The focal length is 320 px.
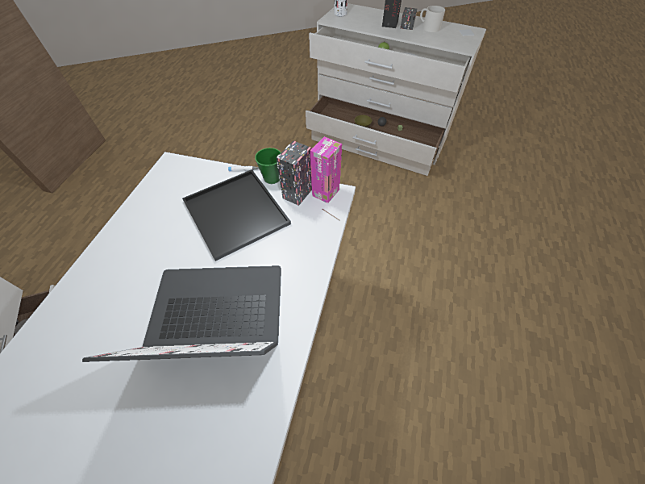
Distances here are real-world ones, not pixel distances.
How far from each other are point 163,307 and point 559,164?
240.5 centimetres

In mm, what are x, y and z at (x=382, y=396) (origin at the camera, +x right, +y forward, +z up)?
(243, 1313, -624)

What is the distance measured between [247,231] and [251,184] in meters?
0.207

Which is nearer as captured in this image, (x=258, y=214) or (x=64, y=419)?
(x=64, y=419)

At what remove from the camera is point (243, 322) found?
33.28 inches

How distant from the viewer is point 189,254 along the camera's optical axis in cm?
98.2

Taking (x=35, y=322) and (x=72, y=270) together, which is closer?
(x=35, y=322)

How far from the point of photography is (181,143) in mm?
2238

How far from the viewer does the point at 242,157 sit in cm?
214.9

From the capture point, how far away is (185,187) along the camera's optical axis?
3.752 ft

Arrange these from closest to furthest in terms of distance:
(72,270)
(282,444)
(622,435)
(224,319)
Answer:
(282,444)
(224,319)
(72,270)
(622,435)

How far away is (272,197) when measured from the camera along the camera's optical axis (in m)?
1.093

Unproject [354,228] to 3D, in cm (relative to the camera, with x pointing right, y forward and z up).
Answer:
(17.7, 180.4, 7.4)

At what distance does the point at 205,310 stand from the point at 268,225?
32.6 centimetres

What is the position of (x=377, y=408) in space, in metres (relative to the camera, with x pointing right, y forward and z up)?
(0.219, 1.288, -0.660)

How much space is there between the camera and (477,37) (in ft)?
5.396

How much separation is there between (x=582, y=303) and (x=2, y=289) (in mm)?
2529

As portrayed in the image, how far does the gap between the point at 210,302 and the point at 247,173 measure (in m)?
0.501

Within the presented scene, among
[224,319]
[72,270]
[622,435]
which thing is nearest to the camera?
[224,319]

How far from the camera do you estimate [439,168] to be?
6.815 ft

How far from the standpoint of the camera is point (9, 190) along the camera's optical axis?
6.514 feet

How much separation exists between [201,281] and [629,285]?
6.461 feet
